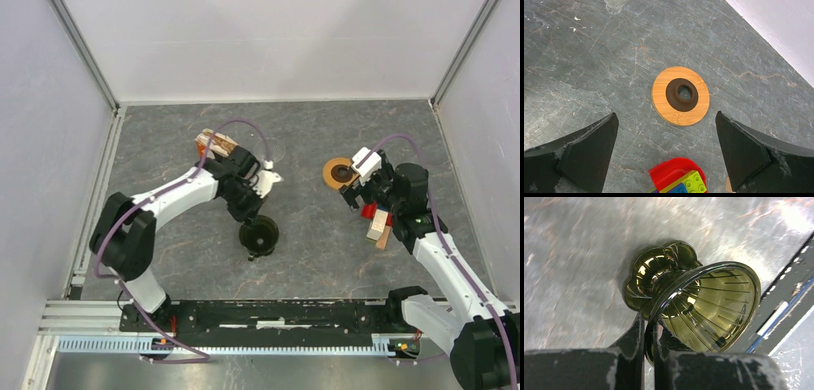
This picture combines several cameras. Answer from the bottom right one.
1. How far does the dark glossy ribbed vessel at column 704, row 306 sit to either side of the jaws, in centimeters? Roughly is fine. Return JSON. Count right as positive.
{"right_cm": 6}
